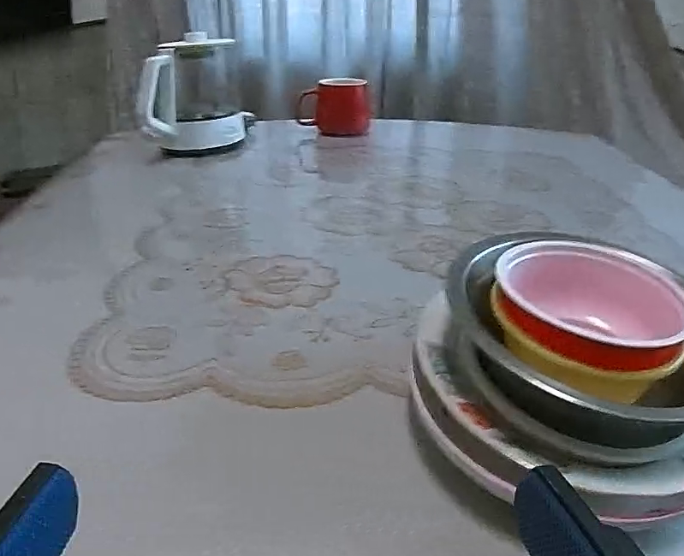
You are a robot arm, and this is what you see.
<question>For this image, determine the depth of the spot at (405, 38). (Unit: feet) Number only.</question>
<answer>6.0</answer>
<question>Say which is nearer to the lens: the spot at (539, 154) or the spot at (170, 2).</question>
<answer>spot at (539, 154)</answer>
<question>Guess how far the spot at (5, 31) is from the lens. (Unit: feet) Number only.</question>
<answer>5.5</answer>
<question>Find the distance between the spot at (298, 28) and the camera. (Unit: feet) Number only.</question>
<answer>5.9</answer>
<question>Could you figure out which of the spot at (250, 227) and the spot at (193, 533) is farther away?</question>
<answer>spot at (250, 227)</answer>
<question>If you measured straight from the spot at (170, 2) to the spot at (298, 28) with a ruler, what would you get (feet)? Number only.</question>
<answer>1.6</answer>
